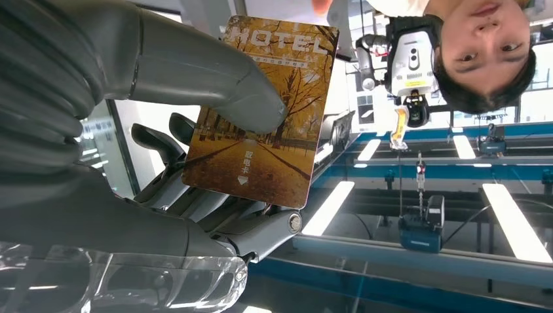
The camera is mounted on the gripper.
What is the depth separation between pixel (421, 57) and pixel (328, 125), the farther of the two? No need to be exact. Write numbers in words.

three hundred eighty-five centimetres

Give me the range from the camera to pixel (384, 52). No need to be exact. Write numbers in words.

one hundred ninety centimetres

how far is it pixel (371, 39) to pixel (418, 83)
No need to be exact. Write numbers in words.

forty-two centimetres

Looking at this photo, what's the depth of pixel (371, 39)? No need to be exact. Write numbers in words.

one hundred eighty-six centimetres

I want to know how far pixel (416, 244) is from the camera. No need to be exact. Write numbers in words.

one hundred ninety-six centimetres

How much distance lies between pixel (328, 125) and pixel (416, 244), point to point? No need to be exact. Write numbers in words.

three hundred eighty-three centimetres

What's the camera's distance to pixel (386, 258)? No need to be exact. Write numbers in words.

two hundred twenty centimetres

